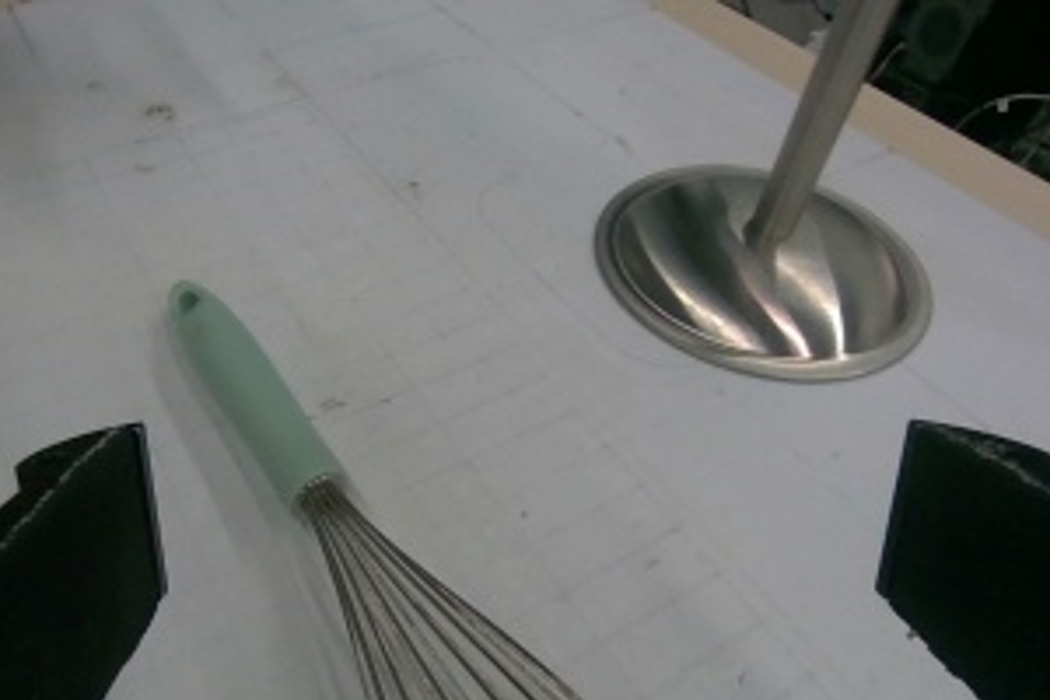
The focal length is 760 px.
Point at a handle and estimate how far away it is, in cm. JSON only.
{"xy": [229, 358], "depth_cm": 27.2}
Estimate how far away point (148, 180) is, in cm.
37.9
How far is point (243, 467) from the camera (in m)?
0.268
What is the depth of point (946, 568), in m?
0.082
